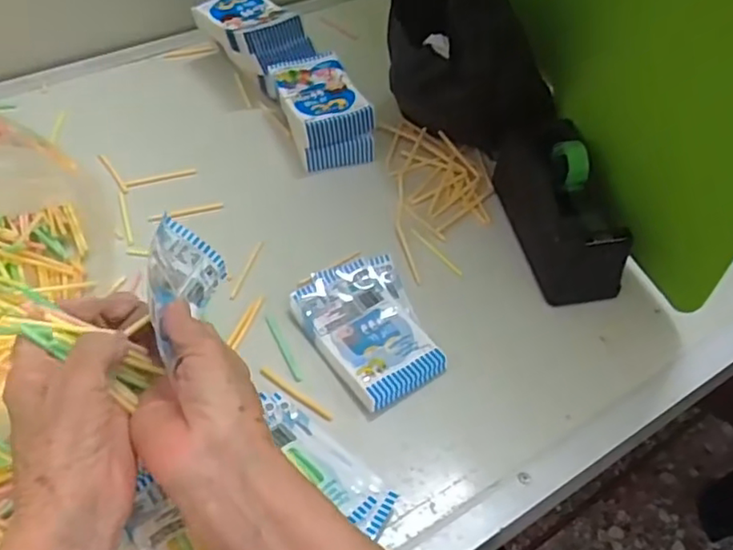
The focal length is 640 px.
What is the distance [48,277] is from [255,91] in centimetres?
28.8

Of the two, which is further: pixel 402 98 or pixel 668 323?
pixel 402 98

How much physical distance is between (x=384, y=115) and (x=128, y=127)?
25.5cm

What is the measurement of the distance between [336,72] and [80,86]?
27.0 centimetres

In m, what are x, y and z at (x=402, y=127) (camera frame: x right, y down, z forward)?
(0.036, -0.147, 0.633)

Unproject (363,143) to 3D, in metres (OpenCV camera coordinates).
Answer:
(-0.003, -0.121, 0.586)

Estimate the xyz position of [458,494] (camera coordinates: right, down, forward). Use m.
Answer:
(0.059, 0.141, 0.409)

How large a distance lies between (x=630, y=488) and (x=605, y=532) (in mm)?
103

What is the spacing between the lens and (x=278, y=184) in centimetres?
58.8

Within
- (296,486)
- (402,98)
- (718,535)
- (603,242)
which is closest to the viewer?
(296,486)

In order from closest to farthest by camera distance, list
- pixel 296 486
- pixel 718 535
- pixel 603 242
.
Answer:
pixel 296 486
pixel 603 242
pixel 718 535

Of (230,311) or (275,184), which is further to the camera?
(275,184)

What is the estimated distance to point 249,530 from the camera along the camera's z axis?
0.970 feet

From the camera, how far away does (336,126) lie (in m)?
0.576

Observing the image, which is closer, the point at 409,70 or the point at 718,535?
the point at 409,70

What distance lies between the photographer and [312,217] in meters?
0.562

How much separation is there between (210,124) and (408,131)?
20.2 cm

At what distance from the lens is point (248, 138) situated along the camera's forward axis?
637 mm

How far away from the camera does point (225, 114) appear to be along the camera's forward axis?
0.656m

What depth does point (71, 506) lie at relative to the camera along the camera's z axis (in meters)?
0.289

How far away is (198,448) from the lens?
0.308 m

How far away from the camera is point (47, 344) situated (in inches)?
13.61

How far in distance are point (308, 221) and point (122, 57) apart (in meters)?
0.334
